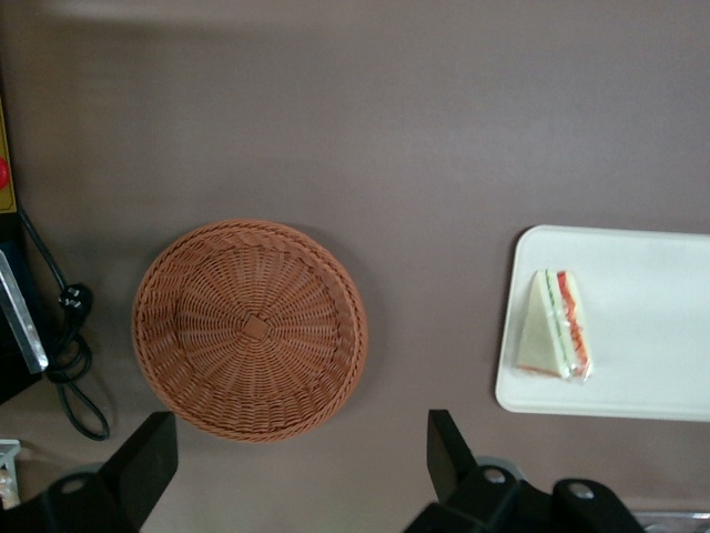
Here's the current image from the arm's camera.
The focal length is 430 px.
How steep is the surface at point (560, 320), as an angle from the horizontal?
48°.
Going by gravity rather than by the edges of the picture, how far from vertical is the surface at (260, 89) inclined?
90°.
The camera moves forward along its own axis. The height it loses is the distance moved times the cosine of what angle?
12°.
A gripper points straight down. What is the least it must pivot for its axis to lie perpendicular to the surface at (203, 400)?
53°.
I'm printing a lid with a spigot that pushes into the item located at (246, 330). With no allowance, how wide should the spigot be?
27.4 cm.
